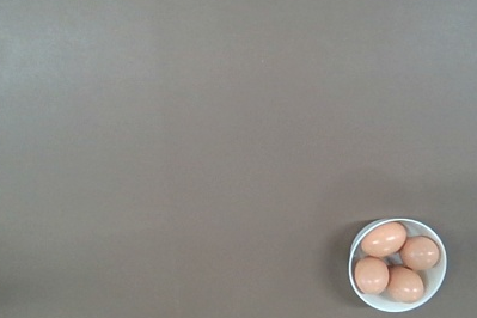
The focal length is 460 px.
(1) Can you measure the bowl at (432,277) to the egg at (386,238)? Answer in inches. Roughly is fine. Format: JSON
Solution: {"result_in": 3}
(2) Looking at this photo, what's the depth of the egg at (386,238)? Answer in inches. Roughly is fine. Format: JSON
Solution: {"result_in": 22}
(3) How much length does the egg at (386,238) have? Answer in inches. Roughly is fine. Format: JSON
Solution: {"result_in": 2}
(4) Is the width of the egg at (386,238) above 2.4 in? Format: JSON
Solution: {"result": false}
(5) what is distance of the bowl at (432,277) to the camera
Answer in inches. Roughly is fine. Format: JSON
Solution: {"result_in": 23}
